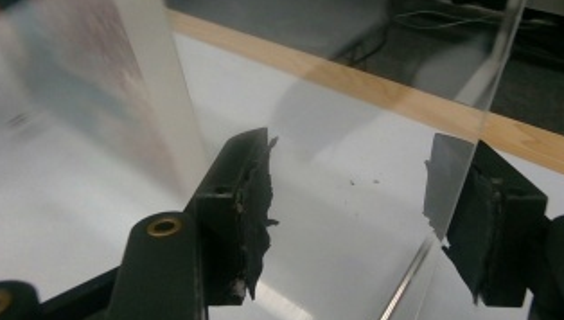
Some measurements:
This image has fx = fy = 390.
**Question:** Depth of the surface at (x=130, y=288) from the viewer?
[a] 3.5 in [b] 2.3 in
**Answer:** [b] 2.3 in

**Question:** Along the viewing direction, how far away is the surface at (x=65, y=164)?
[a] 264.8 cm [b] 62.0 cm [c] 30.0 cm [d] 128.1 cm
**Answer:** [c] 30.0 cm

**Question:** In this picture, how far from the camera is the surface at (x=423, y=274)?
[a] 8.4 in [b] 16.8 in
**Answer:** [a] 8.4 in

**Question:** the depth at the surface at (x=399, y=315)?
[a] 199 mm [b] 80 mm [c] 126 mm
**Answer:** [a] 199 mm

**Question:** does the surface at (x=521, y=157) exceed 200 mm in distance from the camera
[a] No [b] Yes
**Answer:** [b] Yes

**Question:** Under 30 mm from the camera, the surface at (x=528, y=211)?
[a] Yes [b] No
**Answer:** [b] No

